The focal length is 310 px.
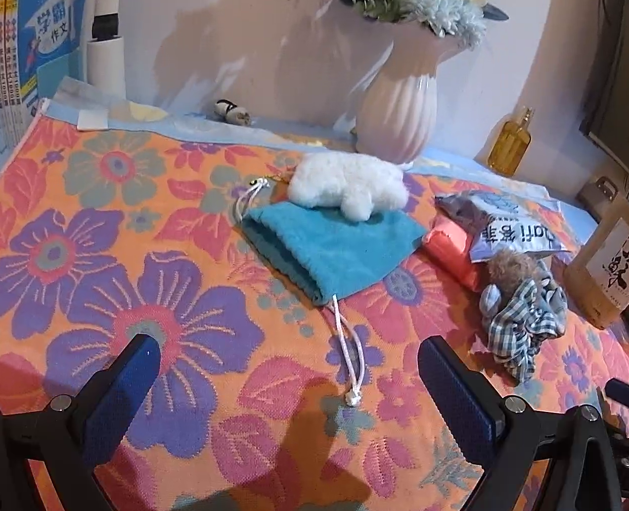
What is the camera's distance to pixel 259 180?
24.8 centimetres

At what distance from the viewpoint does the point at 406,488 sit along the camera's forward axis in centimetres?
11.0

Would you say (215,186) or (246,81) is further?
(246,81)

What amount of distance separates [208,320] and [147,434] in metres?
0.068

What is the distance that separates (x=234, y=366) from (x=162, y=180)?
16.6 cm

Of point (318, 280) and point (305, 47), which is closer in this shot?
point (318, 280)

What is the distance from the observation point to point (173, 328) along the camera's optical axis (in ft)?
0.469

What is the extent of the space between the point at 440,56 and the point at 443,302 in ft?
0.831

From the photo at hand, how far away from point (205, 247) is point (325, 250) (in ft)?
0.247

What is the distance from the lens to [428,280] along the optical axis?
21.6 centimetres

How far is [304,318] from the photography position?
0.556 ft

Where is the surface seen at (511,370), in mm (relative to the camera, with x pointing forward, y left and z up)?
(163, -130, -75)

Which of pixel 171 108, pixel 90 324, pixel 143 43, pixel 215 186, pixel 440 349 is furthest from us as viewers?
pixel 171 108

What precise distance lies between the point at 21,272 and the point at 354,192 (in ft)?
0.777

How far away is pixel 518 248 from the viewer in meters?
0.191

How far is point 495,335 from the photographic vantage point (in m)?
0.154

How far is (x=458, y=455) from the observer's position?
125mm

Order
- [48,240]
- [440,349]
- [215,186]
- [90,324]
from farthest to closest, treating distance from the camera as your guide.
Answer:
[215,186] > [48,240] > [90,324] > [440,349]

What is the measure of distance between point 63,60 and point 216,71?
0.202 m

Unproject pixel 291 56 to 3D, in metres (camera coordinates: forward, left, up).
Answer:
(0.337, 0.024, 0.253)

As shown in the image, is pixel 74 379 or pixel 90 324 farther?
pixel 90 324

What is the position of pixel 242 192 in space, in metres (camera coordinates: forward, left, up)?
(0.237, 0.056, 0.049)

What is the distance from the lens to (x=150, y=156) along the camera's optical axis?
0.780 ft
